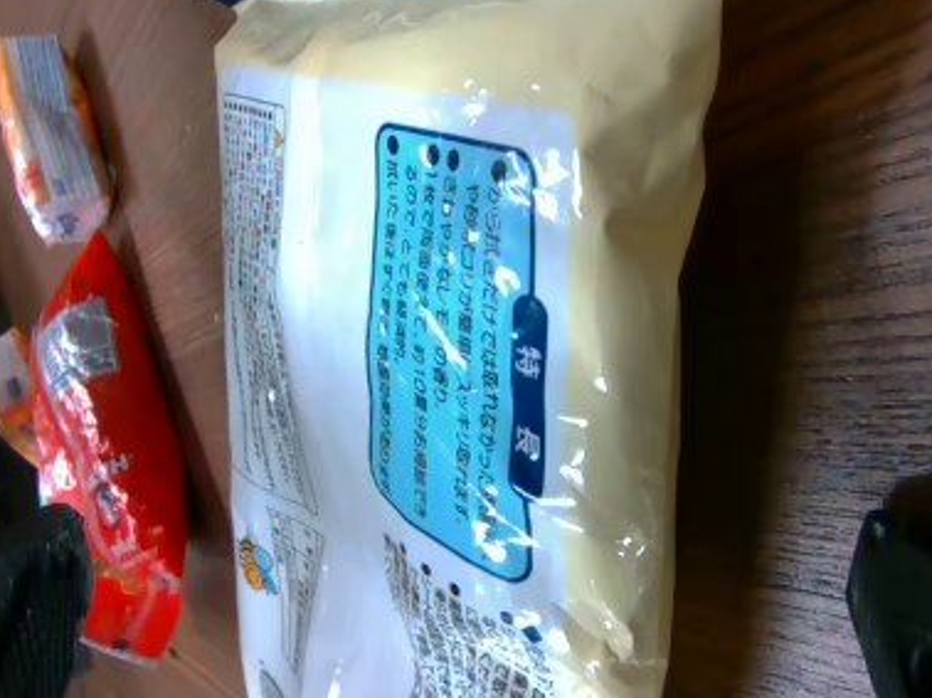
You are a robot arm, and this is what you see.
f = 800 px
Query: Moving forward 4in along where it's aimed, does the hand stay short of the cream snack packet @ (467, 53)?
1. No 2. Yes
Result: 1.
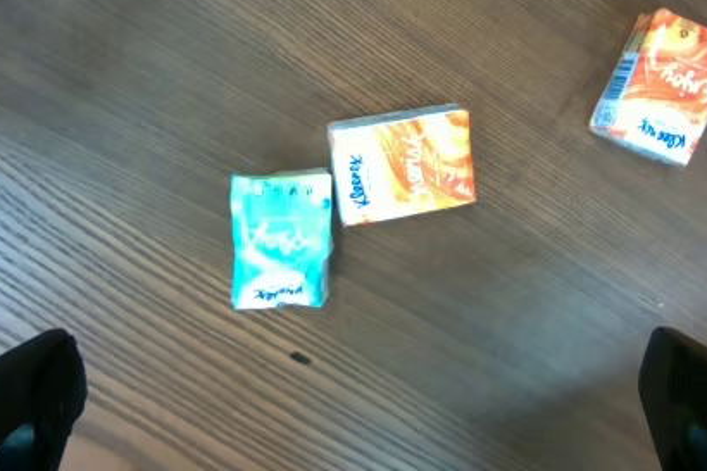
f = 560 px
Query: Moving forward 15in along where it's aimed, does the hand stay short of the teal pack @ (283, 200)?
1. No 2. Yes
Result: 1.
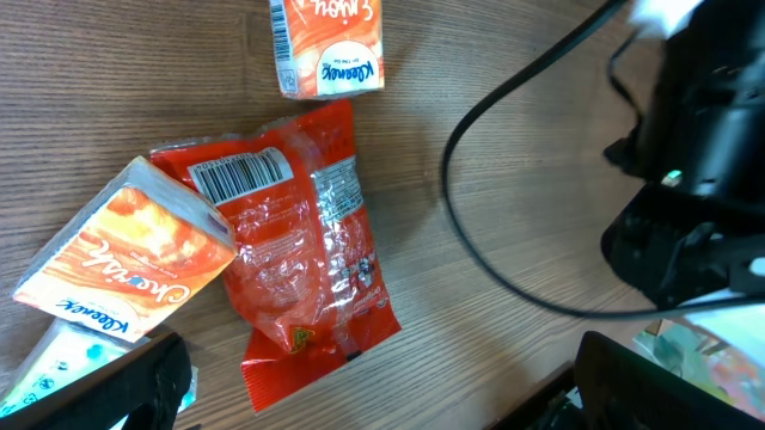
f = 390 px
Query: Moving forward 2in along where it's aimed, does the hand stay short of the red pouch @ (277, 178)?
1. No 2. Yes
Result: 2.
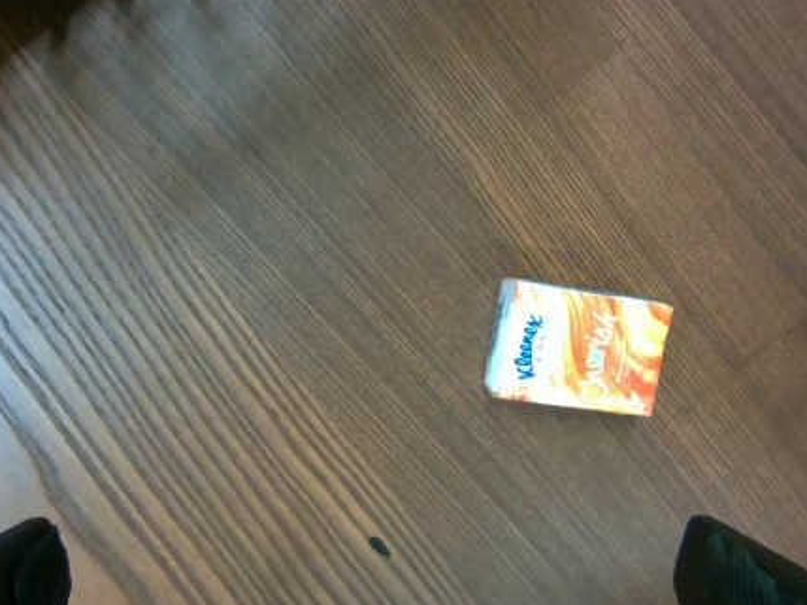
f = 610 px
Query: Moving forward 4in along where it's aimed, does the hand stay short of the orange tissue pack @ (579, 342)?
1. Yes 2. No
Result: 1.
